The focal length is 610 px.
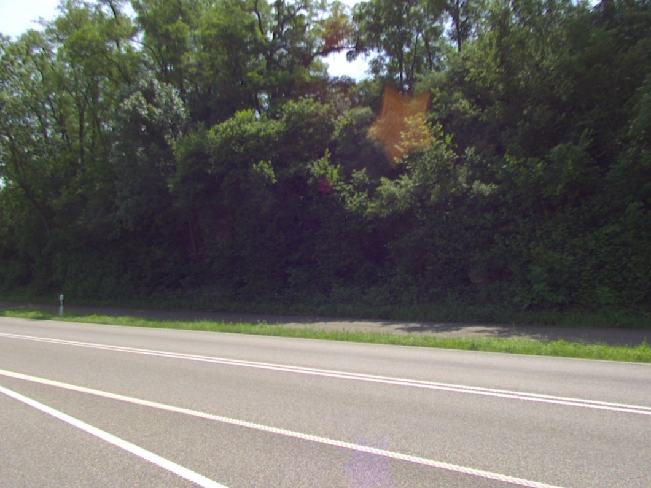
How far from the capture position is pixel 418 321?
21.0 m

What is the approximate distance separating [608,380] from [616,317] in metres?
10.2

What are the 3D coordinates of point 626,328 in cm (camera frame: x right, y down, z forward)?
(823, 225, 1690)

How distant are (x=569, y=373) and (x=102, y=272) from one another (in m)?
33.7

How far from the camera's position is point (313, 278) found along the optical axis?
2634 centimetres

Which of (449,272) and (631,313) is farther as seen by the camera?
(449,272)

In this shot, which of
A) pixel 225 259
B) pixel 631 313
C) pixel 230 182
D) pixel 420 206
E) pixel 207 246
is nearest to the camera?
pixel 631 313

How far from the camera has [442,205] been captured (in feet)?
74.3

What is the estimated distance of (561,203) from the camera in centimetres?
2019

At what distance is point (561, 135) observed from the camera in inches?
845

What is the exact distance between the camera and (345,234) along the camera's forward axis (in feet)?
82.4

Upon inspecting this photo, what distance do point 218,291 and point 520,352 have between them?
67.8ft

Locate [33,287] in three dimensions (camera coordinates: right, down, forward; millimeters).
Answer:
(-21753, 3169, 45064)

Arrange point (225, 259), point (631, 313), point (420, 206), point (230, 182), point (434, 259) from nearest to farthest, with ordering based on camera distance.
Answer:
point (631, 313)
point (434, 259)
point (420, 206)
point (230, 182)
point (225, 259)

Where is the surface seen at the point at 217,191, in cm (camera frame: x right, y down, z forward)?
(-521, -241, 2937)

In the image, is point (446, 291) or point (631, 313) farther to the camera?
point (446, 291)

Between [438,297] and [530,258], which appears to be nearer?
[530,258]

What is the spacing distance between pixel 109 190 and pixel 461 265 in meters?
22.9

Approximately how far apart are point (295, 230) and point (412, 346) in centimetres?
1546

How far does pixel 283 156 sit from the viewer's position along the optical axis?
2716 centimetres

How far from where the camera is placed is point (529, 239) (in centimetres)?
2016

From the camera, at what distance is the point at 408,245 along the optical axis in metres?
23.1

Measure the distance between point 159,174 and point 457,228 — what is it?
53.9 ft
